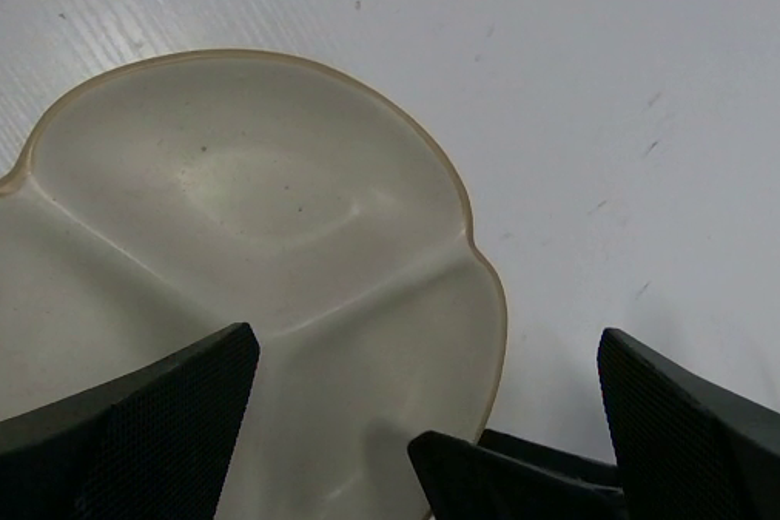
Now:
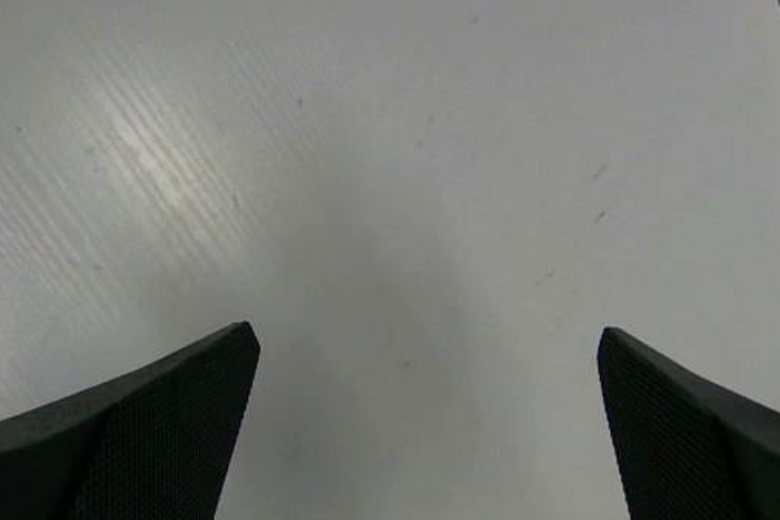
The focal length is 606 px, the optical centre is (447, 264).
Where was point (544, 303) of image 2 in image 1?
[595, 233]
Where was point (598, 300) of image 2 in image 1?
[648, 232]
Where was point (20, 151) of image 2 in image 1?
[68, 43]
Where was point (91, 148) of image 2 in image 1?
[142, 44]
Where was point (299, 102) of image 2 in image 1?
[358, 5]
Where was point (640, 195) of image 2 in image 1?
[692, 126]
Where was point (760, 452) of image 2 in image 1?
on the gripper
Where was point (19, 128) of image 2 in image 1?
[65, 17]
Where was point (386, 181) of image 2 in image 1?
[444, 97]
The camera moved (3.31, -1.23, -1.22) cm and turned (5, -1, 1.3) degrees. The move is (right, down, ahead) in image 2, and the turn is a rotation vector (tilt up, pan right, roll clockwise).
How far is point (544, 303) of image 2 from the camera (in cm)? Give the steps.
In image 1: (595, 233)
Lens distortion: small
Without the rotation = (595, 233) rotated by (-5, 1, -1.3) degrees = (606, 282)
Parallax in x = 606 - 544 = 62 px
Pixels from centre = 606 - 447 = 159 px
Depth = (focal length * move right - pixels from centre * move ahead) / parallax = (606 * 3.31 - 159 * (-1.22)) / 62 = (2005.86 - (-193.98)) / 62 = 2199.84 / 62 = 35.5 cm
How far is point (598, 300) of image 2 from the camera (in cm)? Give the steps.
In image 1: (648, 232)
Lens distortion: small
Without the rotation = (648, 232) rotated by (-5, 1, -1.3) degrees = (659, 280)
Parallax in x = 659 - 598 = 61 px
Pixels from centre = 659 - 447 = 212 px
Depth = (focal length * move right - pixels from centre * move ahead) / parallax = (606 * 3.31 - 212 * (-1.22)) / 61 = (2005.86 - (-258.64)) / 61 = 2264.5 / 61 = 37.1 cm
